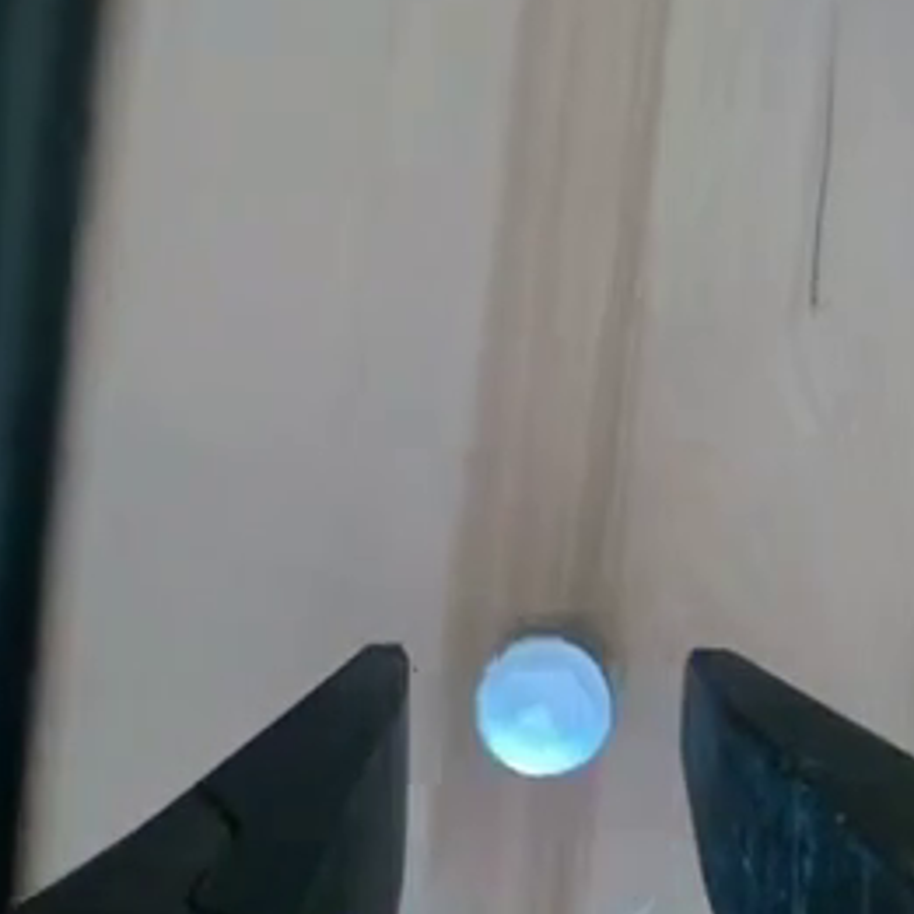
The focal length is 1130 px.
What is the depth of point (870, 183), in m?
0.175
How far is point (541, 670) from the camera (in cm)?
15.1
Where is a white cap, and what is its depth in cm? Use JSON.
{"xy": [548, 691], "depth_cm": 14.8}
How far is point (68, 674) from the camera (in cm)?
19.4
